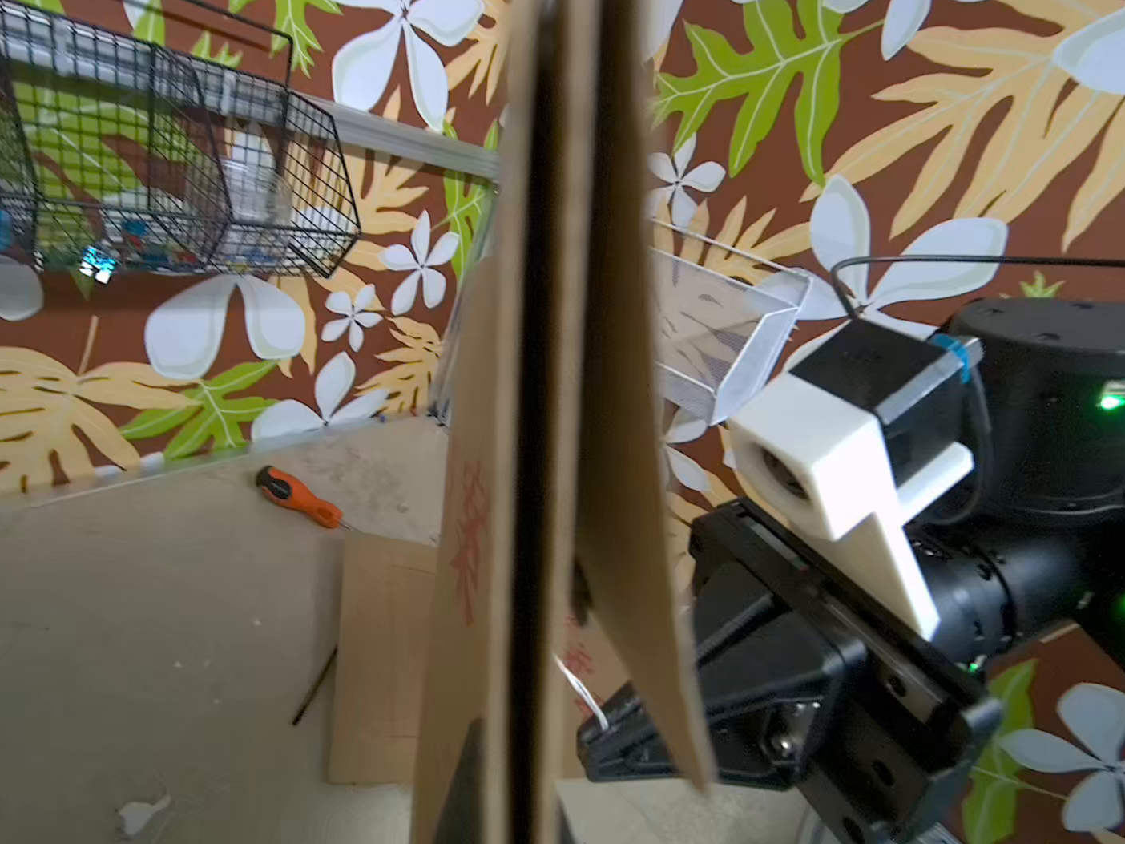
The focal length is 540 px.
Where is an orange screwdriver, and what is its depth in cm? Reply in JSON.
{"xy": [280, 486], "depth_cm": 62.9}
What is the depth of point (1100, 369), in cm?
15.8
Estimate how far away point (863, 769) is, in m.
0.170
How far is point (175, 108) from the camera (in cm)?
47.3
